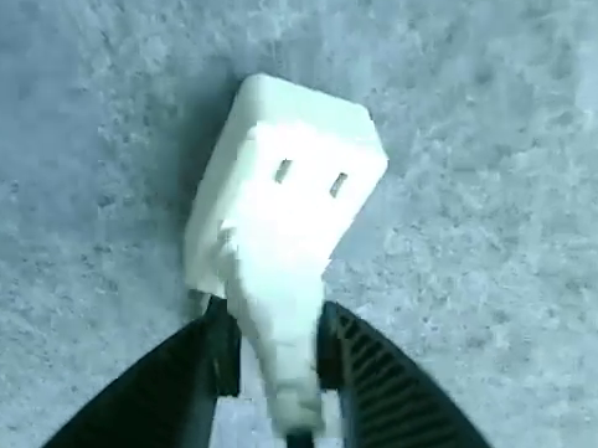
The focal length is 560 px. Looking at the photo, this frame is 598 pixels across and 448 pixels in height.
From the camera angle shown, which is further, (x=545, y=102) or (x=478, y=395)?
(x=478, y=395)

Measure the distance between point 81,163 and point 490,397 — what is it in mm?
113

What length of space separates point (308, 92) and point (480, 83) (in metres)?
0.028

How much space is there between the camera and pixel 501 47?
0.289 ft

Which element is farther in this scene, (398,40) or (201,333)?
(201,333)

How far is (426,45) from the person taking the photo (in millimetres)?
90

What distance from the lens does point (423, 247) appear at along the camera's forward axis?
4.57 inches

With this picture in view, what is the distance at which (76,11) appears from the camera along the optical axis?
0.095m

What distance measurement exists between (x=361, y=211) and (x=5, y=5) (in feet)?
0.245

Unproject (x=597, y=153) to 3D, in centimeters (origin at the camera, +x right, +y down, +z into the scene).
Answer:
(5.1, -1.2, 9.7)

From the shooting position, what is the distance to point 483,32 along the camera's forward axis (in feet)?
0.286

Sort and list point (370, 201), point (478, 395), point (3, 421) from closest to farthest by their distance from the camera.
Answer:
point (370, 201) → point (478, 395) → point (3, 421)

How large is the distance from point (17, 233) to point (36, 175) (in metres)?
0.021

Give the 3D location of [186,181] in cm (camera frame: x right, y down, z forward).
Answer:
(-2.3, -0.9, 11.6)

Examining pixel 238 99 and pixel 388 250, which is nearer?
pixel 238 99

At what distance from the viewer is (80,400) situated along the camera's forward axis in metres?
0.178

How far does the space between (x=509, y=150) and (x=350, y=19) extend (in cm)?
3.6

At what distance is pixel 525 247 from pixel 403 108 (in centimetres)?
3.9

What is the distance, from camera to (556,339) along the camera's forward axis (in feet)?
0.414

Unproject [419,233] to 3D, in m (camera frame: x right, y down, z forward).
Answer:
(0.025, 0.002, 0.114)

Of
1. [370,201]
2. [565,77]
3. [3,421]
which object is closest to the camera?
[565,77]

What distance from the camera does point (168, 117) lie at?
4.19 inches

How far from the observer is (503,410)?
0.477ft
